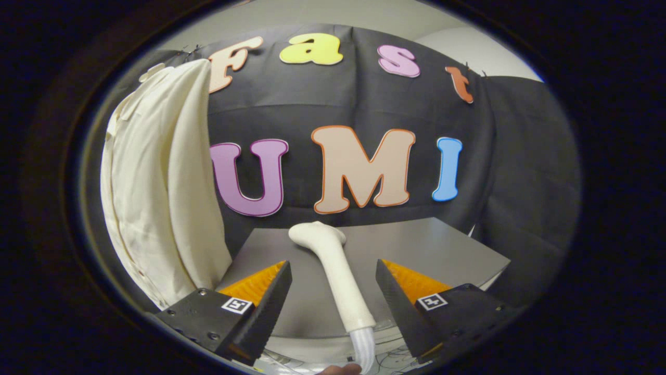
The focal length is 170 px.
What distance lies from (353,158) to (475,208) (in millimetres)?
733

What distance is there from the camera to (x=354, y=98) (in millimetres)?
470

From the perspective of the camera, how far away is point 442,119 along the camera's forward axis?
1.697ft

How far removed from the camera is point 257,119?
46.0 cm

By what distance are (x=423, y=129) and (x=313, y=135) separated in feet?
1.307

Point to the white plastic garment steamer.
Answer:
(335, 265)

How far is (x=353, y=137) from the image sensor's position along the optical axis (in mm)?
507

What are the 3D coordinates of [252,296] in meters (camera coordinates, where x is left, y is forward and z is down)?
(0.055, 0.076, 0.077)

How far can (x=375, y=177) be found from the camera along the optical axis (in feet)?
1.817

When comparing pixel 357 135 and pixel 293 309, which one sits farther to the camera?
pixel 357 135

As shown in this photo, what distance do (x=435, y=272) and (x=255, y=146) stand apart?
635mm

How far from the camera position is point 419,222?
548 millimetres

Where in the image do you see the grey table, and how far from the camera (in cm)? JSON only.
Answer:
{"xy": [442, 250], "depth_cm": 34.4}

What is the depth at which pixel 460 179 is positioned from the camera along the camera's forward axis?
60.4 centimetres

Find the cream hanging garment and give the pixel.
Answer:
[156, 182]

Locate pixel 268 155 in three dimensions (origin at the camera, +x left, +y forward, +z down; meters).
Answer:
(0.226, 0.500, -0.135)

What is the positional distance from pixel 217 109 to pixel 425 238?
87.2cm

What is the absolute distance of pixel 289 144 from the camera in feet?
1.626
